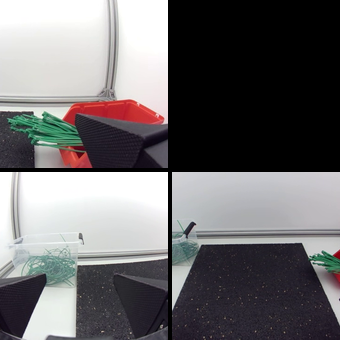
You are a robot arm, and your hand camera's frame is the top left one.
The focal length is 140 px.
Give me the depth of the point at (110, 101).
About 37.1 cm.
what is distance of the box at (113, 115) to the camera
About 37.6 cm.
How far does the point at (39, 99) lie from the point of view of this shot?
About 57.3 cm.
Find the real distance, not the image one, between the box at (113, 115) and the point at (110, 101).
About 3.9 cm.
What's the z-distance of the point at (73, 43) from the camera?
About 61.1 cm.
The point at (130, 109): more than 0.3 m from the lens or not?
Yes.
